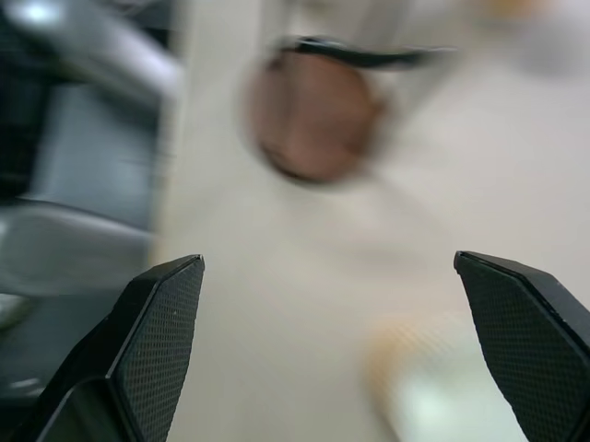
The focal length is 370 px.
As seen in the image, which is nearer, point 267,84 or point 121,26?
point 267,84

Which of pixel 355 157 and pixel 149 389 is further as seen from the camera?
pixel 355 157

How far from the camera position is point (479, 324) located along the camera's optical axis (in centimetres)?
9.4

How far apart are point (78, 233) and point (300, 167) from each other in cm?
26.8

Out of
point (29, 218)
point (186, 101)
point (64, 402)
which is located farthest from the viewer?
point (29, 218)

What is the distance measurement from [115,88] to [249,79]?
0.27 meters

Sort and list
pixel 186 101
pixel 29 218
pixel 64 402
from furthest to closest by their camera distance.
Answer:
pixel 29 218
pixel 186 101
pixel 64 402

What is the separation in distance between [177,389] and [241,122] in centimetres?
20.9

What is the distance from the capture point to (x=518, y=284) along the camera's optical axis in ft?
0.25

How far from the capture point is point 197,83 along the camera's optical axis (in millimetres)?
260

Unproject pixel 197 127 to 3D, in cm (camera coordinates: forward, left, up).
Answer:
(25.5, 6.5, 6.7)

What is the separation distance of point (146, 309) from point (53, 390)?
0.02 meters

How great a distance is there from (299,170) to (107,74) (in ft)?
1.00

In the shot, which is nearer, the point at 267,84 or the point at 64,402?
the point at 64,402

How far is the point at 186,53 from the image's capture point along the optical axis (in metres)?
0.26

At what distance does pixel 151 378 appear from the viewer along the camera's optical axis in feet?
0.22

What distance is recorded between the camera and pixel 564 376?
2.49 inches

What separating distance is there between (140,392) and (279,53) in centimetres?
26.0

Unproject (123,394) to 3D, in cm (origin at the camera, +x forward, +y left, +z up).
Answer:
(5.9, 2.7, -2.8)

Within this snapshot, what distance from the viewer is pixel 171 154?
0.25 m

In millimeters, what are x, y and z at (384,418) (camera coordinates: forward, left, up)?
(228, -58, -122)

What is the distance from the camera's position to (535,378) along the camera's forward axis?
0.07 m

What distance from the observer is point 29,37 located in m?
0.36
